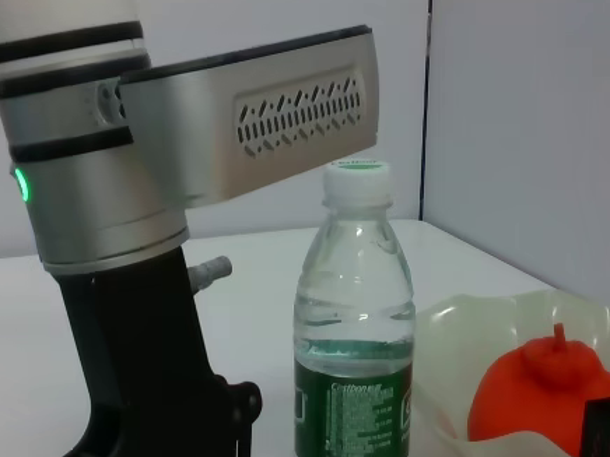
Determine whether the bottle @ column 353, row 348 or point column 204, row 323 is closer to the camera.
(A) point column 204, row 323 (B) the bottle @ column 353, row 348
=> B
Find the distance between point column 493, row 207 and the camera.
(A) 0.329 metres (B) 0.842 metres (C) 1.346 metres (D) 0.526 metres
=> B
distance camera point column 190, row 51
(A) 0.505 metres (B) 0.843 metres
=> B
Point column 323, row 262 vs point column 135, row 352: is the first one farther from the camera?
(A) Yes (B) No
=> A
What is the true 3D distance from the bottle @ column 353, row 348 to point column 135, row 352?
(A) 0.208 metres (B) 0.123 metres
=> B
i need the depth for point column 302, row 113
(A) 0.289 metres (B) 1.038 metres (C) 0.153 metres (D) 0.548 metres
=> A
